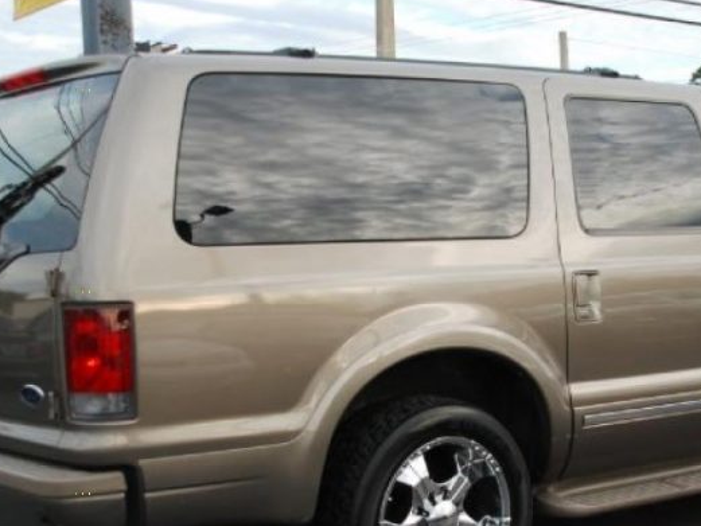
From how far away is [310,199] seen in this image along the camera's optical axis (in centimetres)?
390

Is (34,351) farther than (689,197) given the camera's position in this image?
No

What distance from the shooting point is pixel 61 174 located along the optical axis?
3.78 meters

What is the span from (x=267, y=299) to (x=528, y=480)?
123 centimetres

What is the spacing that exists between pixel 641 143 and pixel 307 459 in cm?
203

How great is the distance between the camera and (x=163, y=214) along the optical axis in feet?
11.9

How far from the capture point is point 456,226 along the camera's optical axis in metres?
4.17

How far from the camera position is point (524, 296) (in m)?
4.20

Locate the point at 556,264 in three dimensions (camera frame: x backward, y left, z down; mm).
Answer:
(-4312, -765, 4)

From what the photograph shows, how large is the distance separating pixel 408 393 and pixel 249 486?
0.78 metres

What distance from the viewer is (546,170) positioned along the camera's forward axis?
175 inches

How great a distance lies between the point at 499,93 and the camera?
4.45 m

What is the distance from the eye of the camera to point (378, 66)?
4214 mm

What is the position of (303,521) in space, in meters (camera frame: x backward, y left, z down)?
(-3.72, 0.15, 0.82)

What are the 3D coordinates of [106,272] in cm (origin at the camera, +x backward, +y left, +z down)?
(-347, 70, 3)

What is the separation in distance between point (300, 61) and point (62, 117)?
2.66ft

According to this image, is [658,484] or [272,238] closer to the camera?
[272,238]

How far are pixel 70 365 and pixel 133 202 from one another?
0.52 metres

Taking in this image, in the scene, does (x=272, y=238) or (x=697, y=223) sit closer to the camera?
(x=272, y=238)

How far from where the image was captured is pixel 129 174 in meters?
3.61

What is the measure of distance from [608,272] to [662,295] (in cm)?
28
